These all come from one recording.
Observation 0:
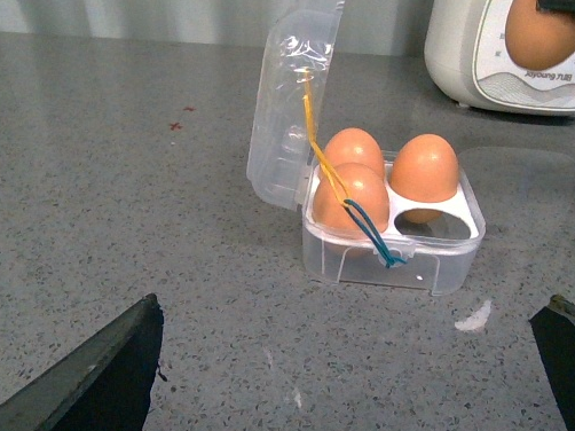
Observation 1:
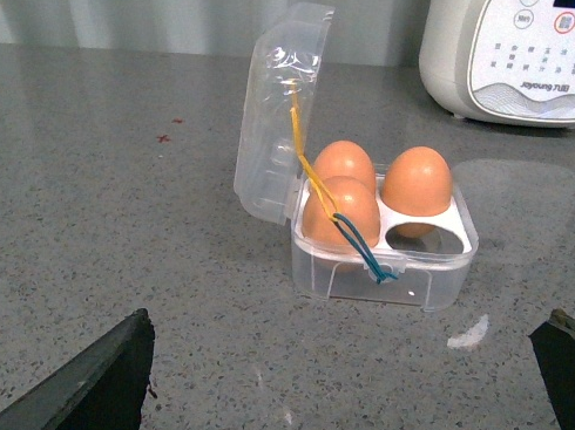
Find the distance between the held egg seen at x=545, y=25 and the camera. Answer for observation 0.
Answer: 7.3 inches
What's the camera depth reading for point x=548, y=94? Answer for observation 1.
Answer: 17.4 inches
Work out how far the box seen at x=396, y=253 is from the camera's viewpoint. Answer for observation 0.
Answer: 9.0 inches
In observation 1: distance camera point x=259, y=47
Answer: 7.9 inches
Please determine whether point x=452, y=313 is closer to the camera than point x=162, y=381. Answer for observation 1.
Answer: no
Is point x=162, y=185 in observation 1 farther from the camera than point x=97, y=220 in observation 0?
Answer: yes
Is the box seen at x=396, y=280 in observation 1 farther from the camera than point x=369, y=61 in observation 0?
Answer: no
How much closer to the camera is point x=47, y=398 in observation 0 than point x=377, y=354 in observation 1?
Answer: 5.9 inches
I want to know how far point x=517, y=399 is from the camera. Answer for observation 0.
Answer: 7.5 inches
